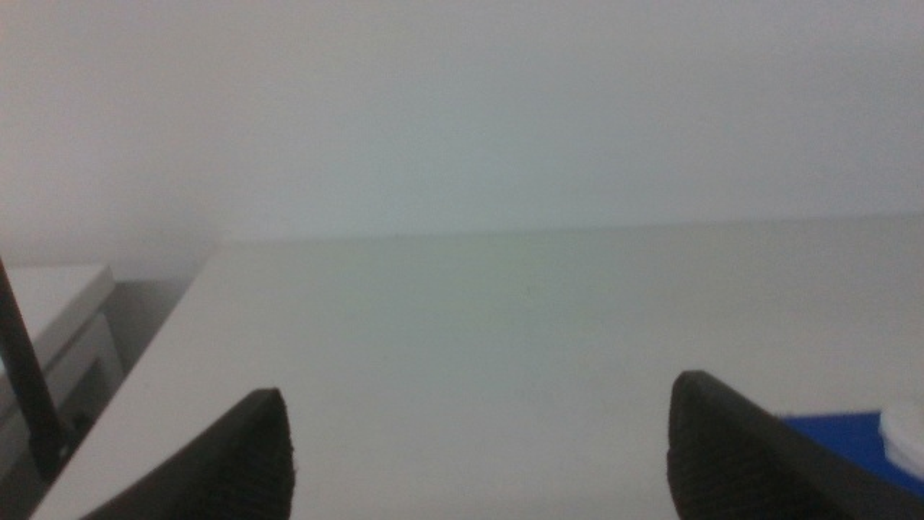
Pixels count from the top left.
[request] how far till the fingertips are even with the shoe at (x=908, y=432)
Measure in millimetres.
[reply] 210 millimetres forward.
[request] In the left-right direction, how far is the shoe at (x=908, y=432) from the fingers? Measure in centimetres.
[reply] 24.9 centimetres to the right.
